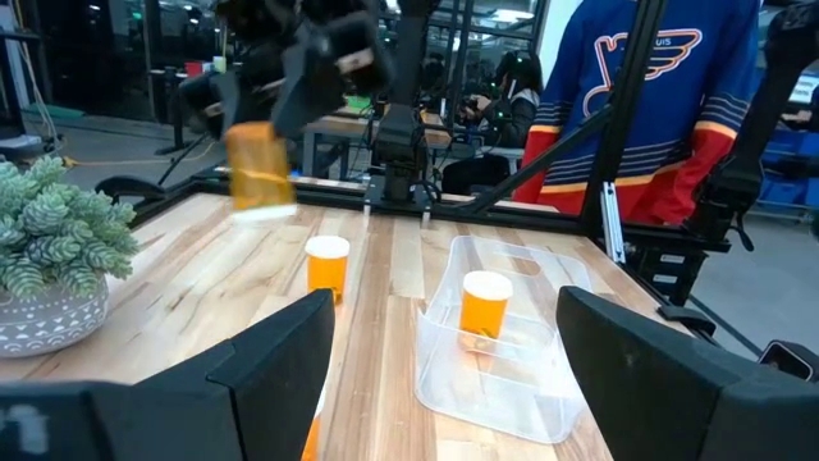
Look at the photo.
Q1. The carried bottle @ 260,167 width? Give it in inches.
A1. 1.5

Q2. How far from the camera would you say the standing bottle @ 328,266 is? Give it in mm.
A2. 439

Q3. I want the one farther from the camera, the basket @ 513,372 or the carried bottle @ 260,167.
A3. basket

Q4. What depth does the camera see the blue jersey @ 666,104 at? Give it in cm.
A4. 81.7

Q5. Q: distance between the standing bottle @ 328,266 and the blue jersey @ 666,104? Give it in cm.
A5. 76.2

